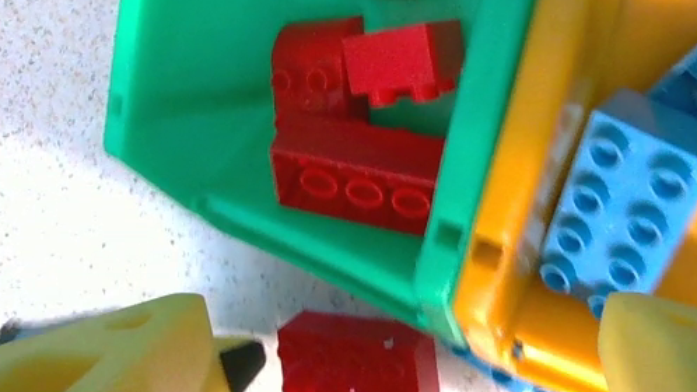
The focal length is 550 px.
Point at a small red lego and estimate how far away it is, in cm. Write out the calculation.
Location: (370, 366)
Opposite edges: (278, 351), (437, 377)
Size in pixels = √((437 − 278)² + (377 − 351)²) = 161 px
True size ≈ 6.6 cm
Depth = focal length × true size ÷ size in pixels = 550 × 6.6 ÷ 161 = 22.5 cm
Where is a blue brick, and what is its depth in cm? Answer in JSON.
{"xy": [650, 160], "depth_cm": 13.6}
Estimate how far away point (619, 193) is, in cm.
14.4
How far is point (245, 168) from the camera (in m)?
0.217
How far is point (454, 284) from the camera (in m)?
0.126
